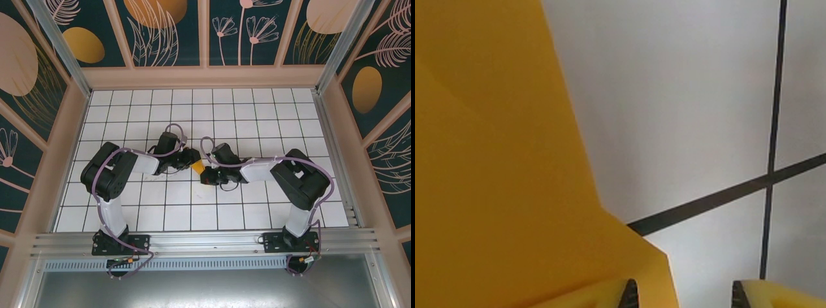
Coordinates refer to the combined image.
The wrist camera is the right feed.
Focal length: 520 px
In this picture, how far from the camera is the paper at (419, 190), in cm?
6.7 centimetres
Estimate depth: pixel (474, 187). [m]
0.073 metres
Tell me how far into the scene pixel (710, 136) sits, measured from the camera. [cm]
12.1 centimetres
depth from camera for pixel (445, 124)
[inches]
2.7 inches
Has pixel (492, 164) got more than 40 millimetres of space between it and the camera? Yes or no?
yes
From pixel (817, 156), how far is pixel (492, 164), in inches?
5.1 inches
